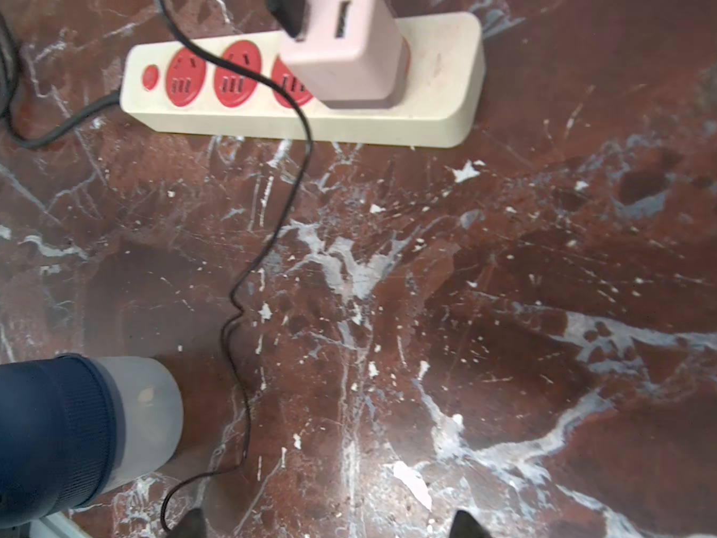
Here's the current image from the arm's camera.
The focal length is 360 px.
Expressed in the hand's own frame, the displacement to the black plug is 1 cm to the left, 12 cm up and 10 cm forward.
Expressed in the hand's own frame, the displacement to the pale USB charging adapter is 1 cm to the right, 11 cm up and 10 cm forward.
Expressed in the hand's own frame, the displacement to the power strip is 11 cm to the left, 11 cm up and 22 cm forward.
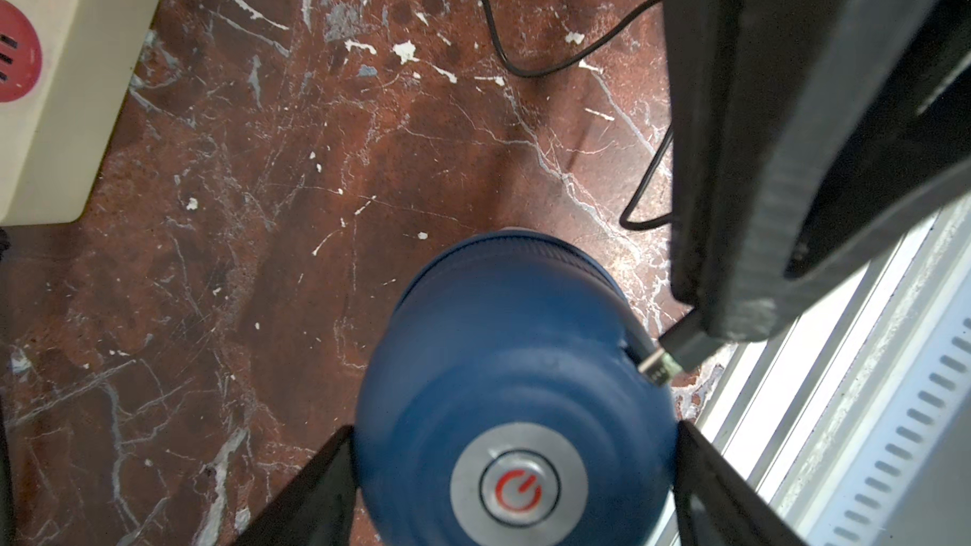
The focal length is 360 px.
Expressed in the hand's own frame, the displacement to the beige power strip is 17 cm to the left, 10 cm up and 11 cm forward.
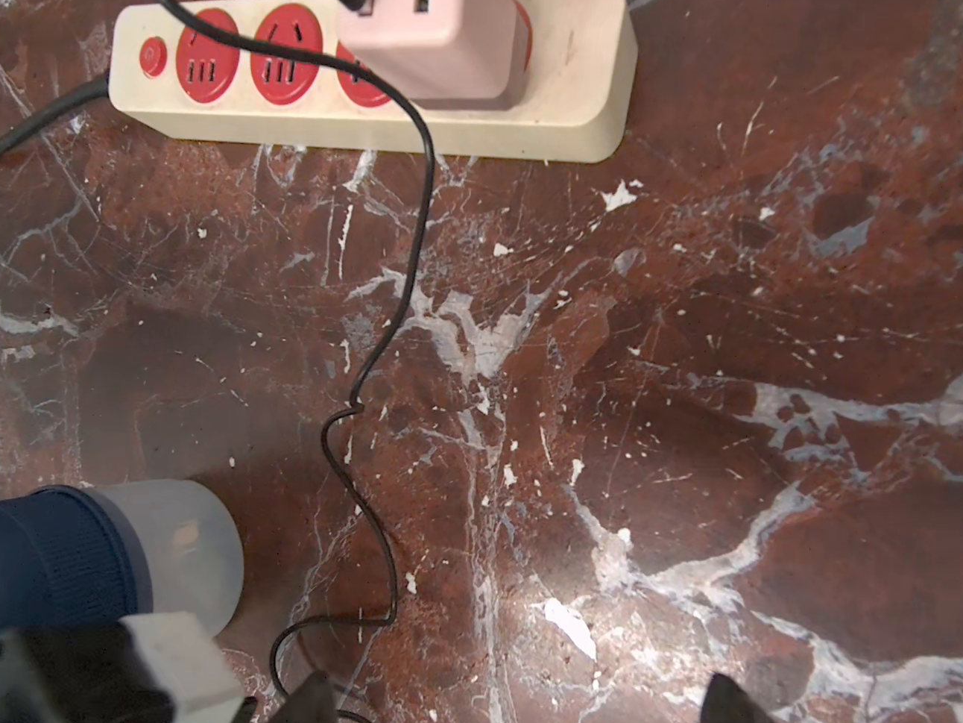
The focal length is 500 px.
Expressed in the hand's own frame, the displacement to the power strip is 1 cm to the right, 9 cm up and 13 cm forward.
